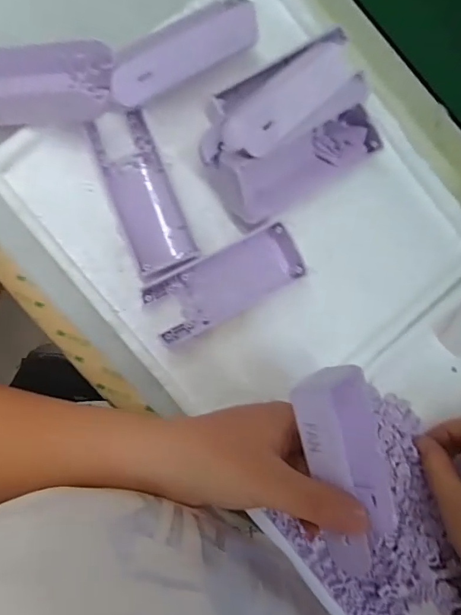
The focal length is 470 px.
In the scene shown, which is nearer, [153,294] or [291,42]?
[153,294]

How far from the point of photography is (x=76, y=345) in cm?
33.2

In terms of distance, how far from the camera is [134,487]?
0.249m

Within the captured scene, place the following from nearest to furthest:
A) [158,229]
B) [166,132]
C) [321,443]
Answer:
[321,443], [158,229], [166,132]

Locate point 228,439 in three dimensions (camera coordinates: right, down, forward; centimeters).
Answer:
(-0.2, 7.4, 25.7)

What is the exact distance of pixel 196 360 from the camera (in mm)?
327

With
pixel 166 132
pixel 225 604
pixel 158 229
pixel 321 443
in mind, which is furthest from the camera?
pixel 166 132

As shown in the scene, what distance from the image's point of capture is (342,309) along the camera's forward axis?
0.351m

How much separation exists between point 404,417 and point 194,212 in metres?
0.213

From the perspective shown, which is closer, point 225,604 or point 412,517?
point 225,604

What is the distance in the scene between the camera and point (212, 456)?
253mm

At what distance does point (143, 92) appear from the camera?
0.973 ft

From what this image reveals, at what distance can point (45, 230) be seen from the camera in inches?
12.41

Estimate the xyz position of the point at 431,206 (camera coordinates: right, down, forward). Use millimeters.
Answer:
(146, -73, 362)

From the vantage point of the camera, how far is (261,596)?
0.235 m

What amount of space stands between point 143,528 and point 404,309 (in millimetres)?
240

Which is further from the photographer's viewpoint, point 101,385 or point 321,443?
point 101,385

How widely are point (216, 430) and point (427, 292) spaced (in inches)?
7.76

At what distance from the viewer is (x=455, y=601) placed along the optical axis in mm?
344

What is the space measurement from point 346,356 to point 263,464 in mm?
127

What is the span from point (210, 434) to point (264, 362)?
0.088m

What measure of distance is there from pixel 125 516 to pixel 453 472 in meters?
0.214

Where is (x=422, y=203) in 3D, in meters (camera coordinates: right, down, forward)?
(0.139, -0.075, 0.361)
